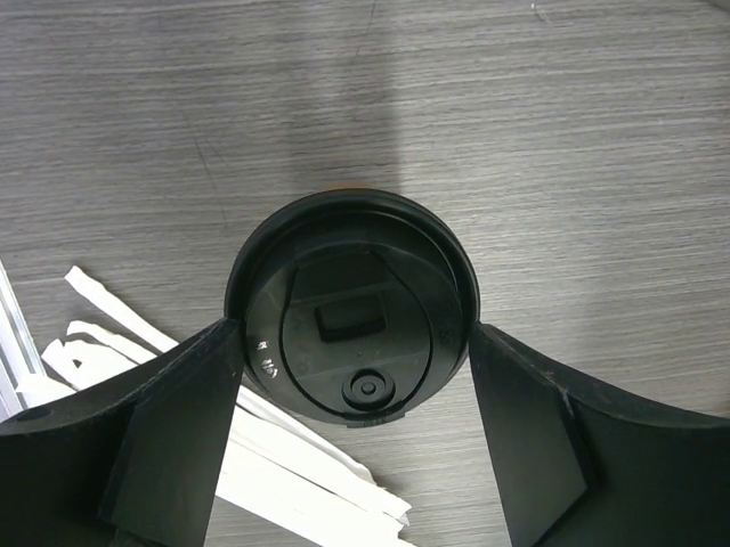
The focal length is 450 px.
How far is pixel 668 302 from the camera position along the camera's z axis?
26.8 cm

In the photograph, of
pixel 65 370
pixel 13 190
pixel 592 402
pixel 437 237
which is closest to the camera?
pixel 592 402

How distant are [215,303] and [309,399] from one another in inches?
4.71

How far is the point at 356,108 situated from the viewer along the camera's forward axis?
0.706 ft

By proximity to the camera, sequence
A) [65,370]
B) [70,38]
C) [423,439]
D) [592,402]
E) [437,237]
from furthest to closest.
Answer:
[423,439], [65,370], [70,38], [437,237], [592,402]

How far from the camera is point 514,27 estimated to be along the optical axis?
20.6 centimetres

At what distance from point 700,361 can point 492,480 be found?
158 mm

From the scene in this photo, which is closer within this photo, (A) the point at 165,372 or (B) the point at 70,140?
(A) the point at 165,372

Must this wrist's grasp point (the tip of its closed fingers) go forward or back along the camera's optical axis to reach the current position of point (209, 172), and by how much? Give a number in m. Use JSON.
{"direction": "forward", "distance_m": 0.073}

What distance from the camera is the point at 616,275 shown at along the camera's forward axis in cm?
25.8

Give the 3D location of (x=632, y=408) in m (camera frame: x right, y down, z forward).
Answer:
(0.046, 0.023, 0.077)

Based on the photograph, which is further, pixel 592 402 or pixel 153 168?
pixel 153 168

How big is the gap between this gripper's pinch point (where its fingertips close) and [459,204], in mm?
116

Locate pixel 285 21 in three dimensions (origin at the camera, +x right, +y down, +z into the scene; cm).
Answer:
(-3.6, -11.4, 19.9)

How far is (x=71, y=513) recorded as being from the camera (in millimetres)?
63

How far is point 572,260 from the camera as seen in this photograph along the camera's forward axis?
25.3 cm

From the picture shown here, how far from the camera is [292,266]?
0.131m

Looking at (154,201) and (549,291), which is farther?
(549,291)

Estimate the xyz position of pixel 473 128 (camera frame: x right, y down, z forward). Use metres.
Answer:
(0.054, -0.073, 0.222)

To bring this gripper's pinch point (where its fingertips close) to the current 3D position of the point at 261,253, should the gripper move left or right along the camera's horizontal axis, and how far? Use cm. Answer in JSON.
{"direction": "left", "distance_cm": 2.9}

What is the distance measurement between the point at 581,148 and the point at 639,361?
0.147m

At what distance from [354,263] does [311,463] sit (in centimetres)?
20.4

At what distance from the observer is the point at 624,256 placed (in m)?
0.254

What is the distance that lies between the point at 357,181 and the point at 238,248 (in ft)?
0.237

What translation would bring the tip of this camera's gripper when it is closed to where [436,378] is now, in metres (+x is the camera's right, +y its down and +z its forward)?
(0.027, 0.017, 0.003)

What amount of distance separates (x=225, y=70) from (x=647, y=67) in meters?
0.202

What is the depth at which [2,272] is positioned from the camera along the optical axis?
0.235 m
